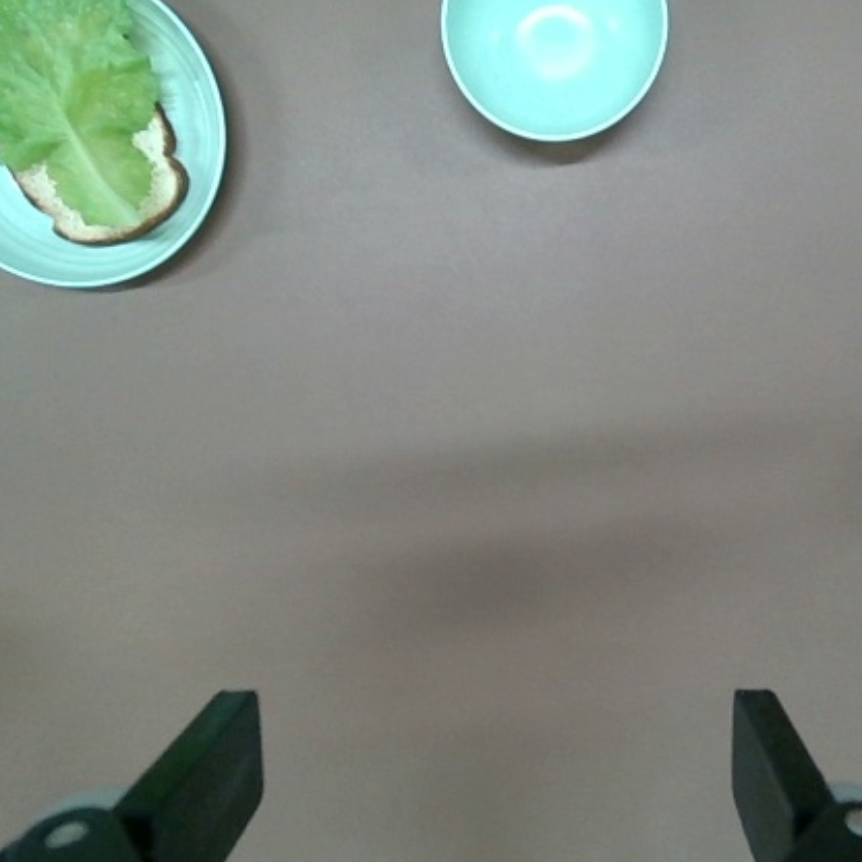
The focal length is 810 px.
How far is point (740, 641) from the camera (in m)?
0.590
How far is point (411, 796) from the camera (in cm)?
60.1
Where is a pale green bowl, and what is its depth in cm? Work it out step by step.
Location: (554, 3)
Edge pixels: (442, 21), (666, 21)
Size in the image = 666 - 442 = 224 px
Real size ≈ 13.5 cm
Distance from the camera = focal length · real size / size in the image = 810 · 13.5 / 224 = 48.8 cm
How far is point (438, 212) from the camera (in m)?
0.536
